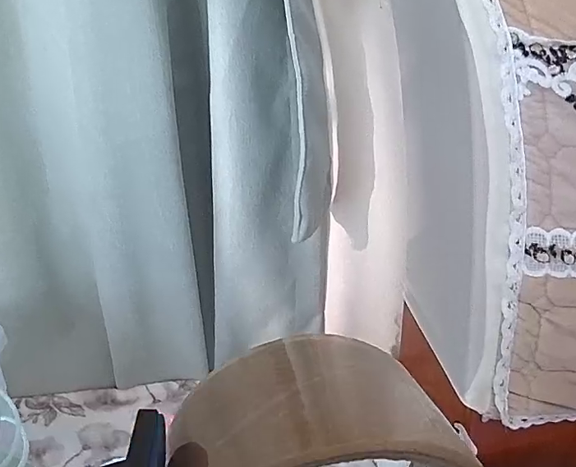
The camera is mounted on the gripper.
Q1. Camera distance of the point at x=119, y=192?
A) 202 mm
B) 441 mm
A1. B

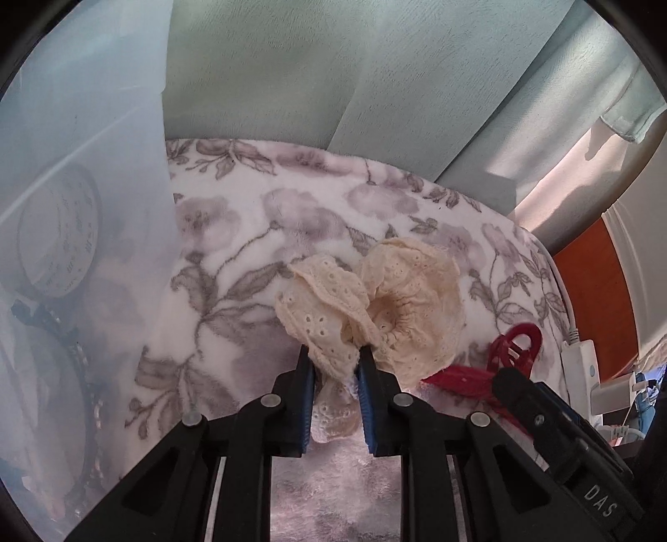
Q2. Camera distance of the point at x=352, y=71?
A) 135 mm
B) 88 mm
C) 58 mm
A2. A

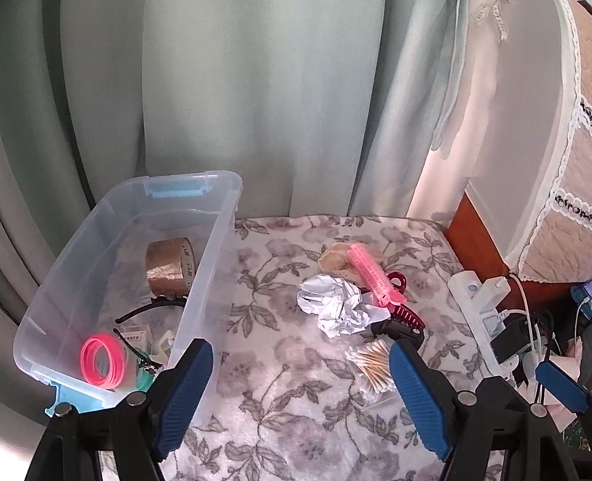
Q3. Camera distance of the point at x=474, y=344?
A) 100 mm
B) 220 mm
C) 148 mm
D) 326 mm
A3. D

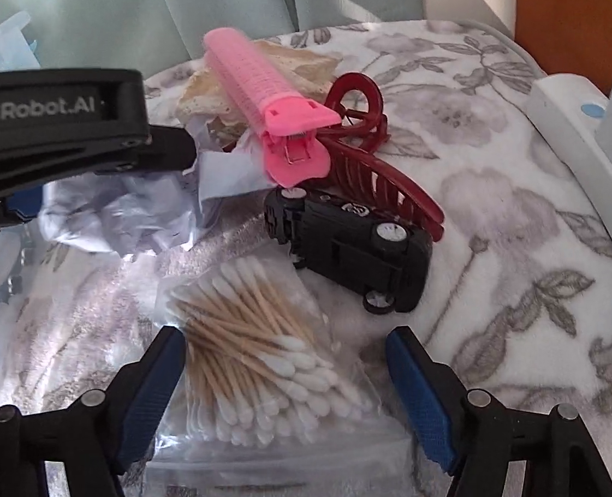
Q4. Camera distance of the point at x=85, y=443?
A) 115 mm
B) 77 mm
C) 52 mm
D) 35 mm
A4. C

